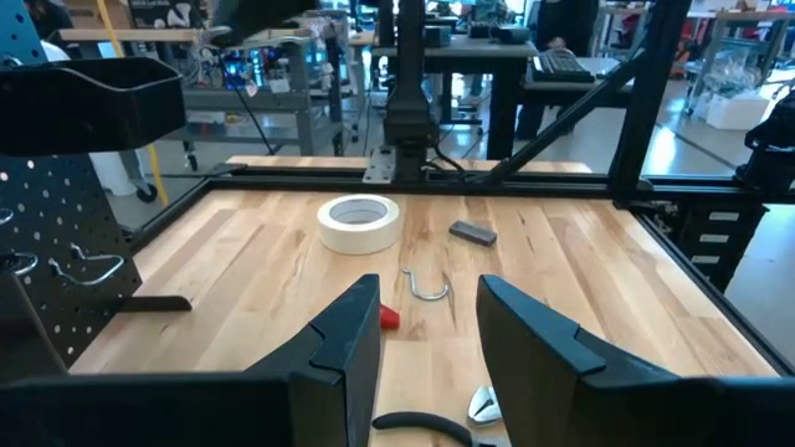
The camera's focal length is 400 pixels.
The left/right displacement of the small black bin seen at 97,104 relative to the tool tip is 21 cm to the left.
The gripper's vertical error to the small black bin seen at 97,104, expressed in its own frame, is 4 cm up.
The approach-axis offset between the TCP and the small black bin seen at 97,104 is 17 cm.
